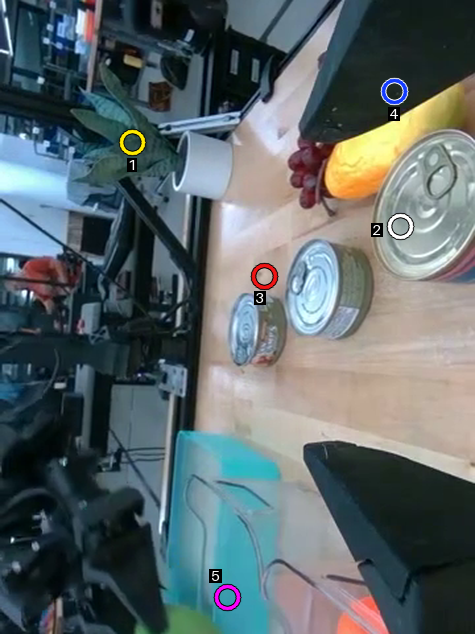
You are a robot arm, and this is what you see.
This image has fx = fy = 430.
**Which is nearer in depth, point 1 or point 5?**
point 5

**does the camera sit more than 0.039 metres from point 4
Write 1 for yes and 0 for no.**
1

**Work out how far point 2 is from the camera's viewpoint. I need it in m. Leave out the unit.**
0.278

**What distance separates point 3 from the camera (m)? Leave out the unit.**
0.552

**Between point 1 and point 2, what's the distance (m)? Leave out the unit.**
0.521

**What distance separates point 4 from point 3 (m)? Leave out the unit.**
0.464

